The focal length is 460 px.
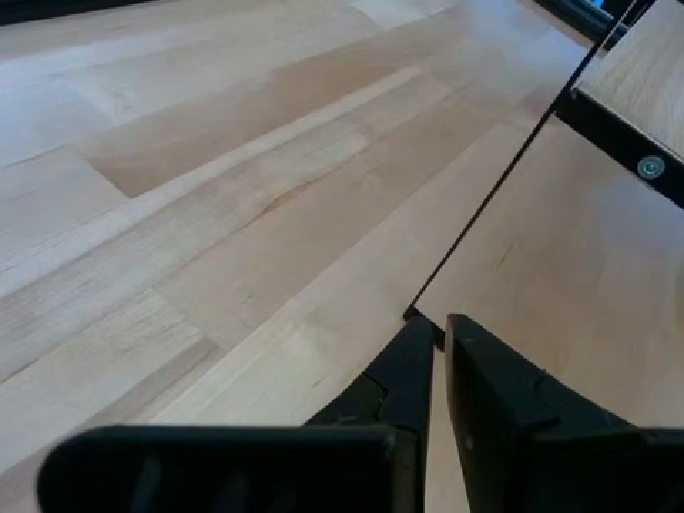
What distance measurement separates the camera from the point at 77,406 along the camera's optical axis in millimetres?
185

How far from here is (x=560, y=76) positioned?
1.644 ft

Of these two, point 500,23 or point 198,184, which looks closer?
point 198,184

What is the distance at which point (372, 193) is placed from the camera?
0.300m

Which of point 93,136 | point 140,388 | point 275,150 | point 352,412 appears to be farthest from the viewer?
point 275,150

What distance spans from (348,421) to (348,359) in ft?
0.553

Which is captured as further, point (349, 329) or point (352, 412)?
point (349, 329)

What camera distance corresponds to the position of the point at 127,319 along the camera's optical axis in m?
0.209

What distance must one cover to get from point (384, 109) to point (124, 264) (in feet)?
0.737

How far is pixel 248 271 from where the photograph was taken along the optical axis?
0.240 meters

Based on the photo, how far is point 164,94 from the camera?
299 millimetres

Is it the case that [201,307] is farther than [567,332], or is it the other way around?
[567,332]

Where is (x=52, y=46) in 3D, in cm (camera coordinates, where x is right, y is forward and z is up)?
(-17.3, 29.6, 12.6)

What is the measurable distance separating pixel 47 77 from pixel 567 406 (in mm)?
319

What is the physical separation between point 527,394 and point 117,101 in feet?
0.958

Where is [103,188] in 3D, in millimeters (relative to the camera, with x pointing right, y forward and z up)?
(-119, 246, 34)

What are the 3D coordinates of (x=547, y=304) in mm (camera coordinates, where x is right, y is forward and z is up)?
(133, 285, -31)

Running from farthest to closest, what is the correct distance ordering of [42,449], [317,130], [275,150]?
[317,130] → [275,150] → [42,449]

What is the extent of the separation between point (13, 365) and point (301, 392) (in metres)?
0.110

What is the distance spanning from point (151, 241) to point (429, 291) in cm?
14.8

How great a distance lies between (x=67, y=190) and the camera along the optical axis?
239 mm

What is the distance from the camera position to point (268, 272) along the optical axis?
24.3 centimetres

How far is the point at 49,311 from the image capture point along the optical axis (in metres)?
0.203
